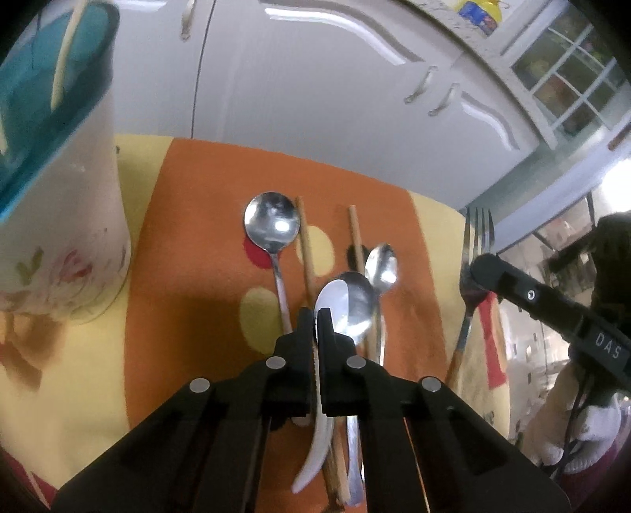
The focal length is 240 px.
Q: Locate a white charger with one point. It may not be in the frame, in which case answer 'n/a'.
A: n/a
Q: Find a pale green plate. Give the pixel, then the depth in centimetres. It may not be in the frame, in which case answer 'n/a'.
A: n/a
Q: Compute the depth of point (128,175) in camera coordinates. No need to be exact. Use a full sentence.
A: The z-distance from the camera to point (128,175) is 15 cm.
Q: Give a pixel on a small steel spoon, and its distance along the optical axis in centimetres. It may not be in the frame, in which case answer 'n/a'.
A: (380,262), 19 cm
